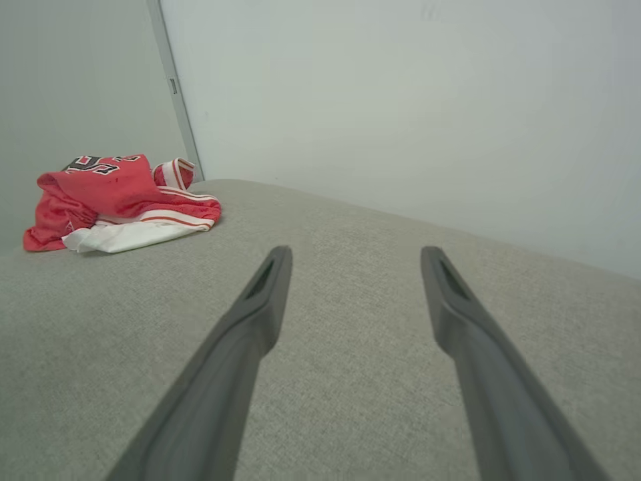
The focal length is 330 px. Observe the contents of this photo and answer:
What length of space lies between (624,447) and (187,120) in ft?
3.537

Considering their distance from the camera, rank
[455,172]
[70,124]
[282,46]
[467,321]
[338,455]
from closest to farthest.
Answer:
[467,321]
[338,455]
[455,172]
[282,46]
[70,124]

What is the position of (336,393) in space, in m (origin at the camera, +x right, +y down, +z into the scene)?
(0.010, 0.094, 0.202)

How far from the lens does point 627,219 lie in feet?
1.260

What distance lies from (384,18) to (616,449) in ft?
1.875

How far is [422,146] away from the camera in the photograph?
53.4 cm

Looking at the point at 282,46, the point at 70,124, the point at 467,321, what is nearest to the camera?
the point at 467,321

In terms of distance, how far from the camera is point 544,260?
317 millimetres

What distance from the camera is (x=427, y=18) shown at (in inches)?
17.70

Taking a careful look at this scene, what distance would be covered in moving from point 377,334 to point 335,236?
0.535 ft

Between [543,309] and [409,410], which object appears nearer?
[409,410]

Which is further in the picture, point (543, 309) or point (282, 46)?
point (282, 46)

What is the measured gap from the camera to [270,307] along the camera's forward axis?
8.7cm

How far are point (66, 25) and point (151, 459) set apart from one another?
3.203 ft

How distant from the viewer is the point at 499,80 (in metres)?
0.421

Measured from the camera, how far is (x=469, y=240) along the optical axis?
368 millimetres

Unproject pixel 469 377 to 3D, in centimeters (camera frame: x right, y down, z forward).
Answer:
(3.3, 3.1, 7.0)

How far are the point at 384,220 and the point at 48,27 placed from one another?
32.35 inches

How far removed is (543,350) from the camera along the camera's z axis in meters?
0.210

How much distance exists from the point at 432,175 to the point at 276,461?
19.10 inches

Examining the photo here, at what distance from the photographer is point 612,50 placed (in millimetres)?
330

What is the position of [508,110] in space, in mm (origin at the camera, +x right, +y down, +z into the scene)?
(263, -183, 429)

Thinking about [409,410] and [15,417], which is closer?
[409,410]
